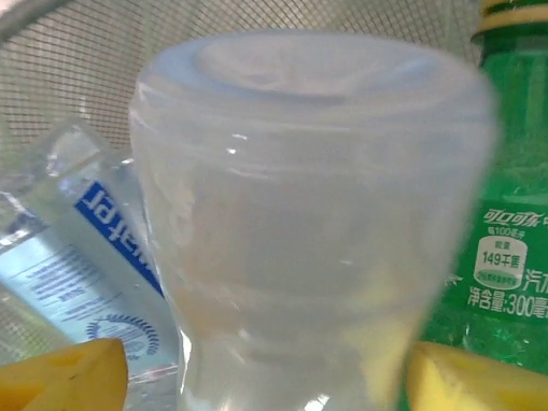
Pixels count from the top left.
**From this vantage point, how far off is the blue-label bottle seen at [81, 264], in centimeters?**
Close to 15 centimeters.

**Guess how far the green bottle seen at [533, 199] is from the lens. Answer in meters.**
Its depth is about 0.11 meters.

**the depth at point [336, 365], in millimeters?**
Depth: 88 millimeters.

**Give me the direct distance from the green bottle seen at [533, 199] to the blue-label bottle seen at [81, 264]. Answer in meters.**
About 0.14 meters.

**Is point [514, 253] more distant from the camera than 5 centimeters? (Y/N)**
Y

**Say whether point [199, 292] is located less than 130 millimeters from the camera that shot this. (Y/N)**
Y

